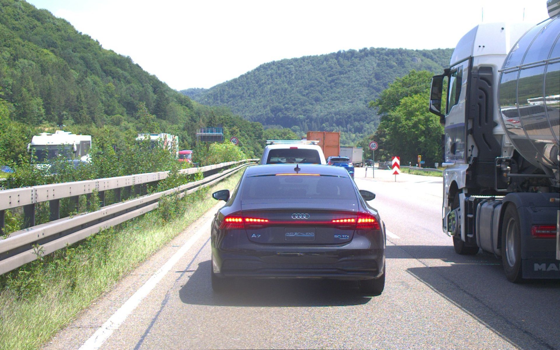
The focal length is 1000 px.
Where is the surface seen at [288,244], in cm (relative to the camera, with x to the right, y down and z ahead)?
(10, 71, 975)

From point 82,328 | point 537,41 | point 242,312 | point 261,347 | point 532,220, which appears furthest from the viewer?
point 537,41

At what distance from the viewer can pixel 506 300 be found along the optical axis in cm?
1073

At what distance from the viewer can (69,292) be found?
999cm

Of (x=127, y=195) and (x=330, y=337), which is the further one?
(x=127, y=195)

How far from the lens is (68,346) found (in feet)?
26.4

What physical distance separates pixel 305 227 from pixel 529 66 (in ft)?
14.2

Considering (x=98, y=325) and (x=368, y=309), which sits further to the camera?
(x=368, y=309)

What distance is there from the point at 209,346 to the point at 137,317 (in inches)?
68.9

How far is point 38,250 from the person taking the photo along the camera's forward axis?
31.8 ft

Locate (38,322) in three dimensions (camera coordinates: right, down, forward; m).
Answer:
(-1.90, 1.19, 7.95)

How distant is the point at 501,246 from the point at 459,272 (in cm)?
68

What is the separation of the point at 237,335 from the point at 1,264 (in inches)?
87.5

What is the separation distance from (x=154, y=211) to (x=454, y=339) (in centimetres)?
1120

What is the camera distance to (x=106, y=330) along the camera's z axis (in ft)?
28.8

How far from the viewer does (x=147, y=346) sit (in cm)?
823

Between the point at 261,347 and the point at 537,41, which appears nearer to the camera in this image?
the point at 261,347

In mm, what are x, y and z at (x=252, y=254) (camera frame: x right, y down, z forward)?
(-250, 798, 9671)

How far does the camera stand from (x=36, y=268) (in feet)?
33.9

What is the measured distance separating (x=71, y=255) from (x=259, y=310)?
2.62 m

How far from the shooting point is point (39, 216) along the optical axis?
11.7 m

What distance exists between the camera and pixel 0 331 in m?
7.53

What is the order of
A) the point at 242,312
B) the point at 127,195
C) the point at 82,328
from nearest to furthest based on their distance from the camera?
the point at 82,328
the point at 242,312
the point at 127,195
